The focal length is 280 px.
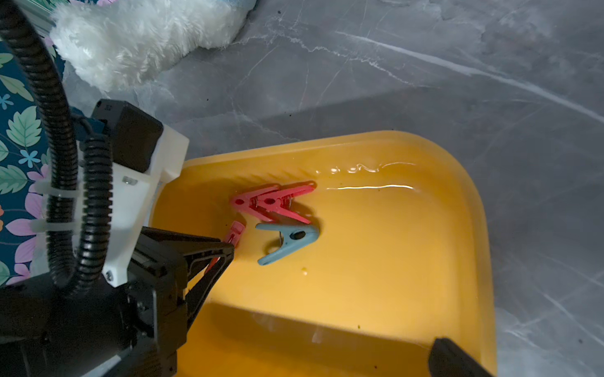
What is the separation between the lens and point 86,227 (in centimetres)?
10.2

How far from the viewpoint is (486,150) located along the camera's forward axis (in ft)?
0.64

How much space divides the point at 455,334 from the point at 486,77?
0.531 feet

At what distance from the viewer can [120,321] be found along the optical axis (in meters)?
0.13

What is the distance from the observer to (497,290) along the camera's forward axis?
0.584 feet

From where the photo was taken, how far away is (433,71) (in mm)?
217

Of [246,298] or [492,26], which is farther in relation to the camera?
[246,298]

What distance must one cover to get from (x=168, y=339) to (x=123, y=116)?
109 millimetres

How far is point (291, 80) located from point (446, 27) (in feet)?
0.43

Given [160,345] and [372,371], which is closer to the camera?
[160,345]

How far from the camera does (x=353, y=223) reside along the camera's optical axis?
0.22 m

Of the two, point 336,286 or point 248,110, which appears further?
point 248,110

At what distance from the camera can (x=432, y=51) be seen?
22.0 cm

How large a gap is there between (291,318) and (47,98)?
20.3 centimetres

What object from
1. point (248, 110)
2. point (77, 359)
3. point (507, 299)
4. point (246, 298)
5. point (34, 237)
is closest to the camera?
point (77, 359)

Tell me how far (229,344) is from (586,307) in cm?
24.5

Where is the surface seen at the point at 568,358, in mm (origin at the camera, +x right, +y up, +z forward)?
(147, -89, 159)

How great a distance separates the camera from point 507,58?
0.20 meters

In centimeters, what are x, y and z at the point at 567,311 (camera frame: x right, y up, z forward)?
(14.9, -6.5, 16.3)

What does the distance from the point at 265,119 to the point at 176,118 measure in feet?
0.44

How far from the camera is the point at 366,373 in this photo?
19.6 cm

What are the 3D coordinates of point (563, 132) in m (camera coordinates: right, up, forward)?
(0.159, 0.031, 0.178)

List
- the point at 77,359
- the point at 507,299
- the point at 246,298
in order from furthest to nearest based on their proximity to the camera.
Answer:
the point at 246,298 → the point at 507,299 → the point at 77,359
